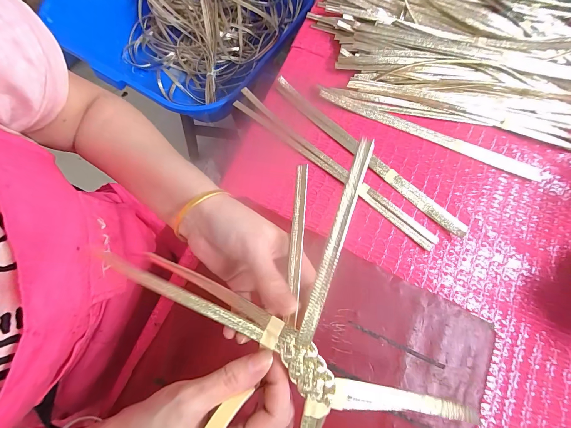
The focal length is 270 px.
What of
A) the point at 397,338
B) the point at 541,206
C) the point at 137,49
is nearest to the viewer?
the point at 397,338

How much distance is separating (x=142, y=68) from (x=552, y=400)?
1035 mm

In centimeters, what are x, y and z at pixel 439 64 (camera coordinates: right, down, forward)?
(21.1, -20.5, 36.9)

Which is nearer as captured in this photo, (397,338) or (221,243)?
(221,243)

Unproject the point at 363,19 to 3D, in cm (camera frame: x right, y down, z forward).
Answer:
(11.3, -28.1, 39.0)

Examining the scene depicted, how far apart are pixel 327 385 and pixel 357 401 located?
2.5cm

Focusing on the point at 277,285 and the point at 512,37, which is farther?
the point at 512,37

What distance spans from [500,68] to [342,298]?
0.377 meters

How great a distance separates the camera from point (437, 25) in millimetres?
392

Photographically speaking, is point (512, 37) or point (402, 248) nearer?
point (402, 248)

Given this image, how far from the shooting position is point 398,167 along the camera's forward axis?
0.353 metres

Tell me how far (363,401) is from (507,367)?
0.214 meters

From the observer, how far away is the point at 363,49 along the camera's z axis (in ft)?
1.247

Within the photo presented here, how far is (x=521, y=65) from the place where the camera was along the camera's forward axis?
0.364m

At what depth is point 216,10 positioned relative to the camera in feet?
2.593

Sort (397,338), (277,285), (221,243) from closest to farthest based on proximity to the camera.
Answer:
(277,285)
(221,243)
(397,338)

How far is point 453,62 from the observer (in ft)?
1.205

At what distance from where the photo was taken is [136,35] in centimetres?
77.7

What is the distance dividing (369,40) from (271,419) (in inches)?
17.51

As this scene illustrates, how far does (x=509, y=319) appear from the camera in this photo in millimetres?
297

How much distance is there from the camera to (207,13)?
2.437 feet

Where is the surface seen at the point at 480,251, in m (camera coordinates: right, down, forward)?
(0.232, 0.045, 0.320)

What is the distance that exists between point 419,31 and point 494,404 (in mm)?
465
